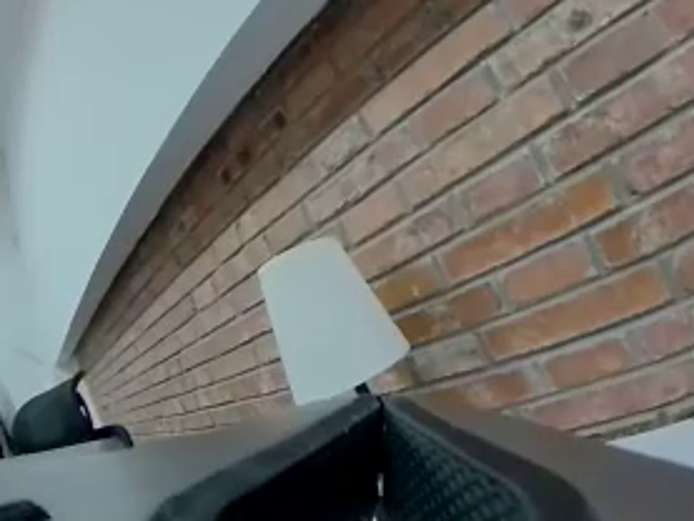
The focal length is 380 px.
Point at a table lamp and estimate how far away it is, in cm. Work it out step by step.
Pixel: (334, 329)
Opposite edges: (277, 332), (378, 301)
Span in pixels = sqrt((378 - 277)^2 + (332 - 301)^2) = 106 px
Physical span ≈ 12.6 cm
Distance from the camera = focal length * physical span / span in pixels = 380 * 12.6 / 106 = 45.2 cm
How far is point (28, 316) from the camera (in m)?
2.055
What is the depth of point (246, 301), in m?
0.767
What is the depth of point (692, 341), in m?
0.337
